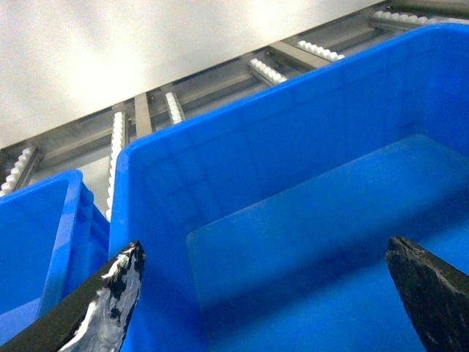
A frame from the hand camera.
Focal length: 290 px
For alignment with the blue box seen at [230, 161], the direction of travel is left.
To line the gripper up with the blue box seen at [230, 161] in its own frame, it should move 1.9 centimetres left and 9.8 centimetres down.
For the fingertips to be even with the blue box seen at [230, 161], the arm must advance 26.7 centimetres.
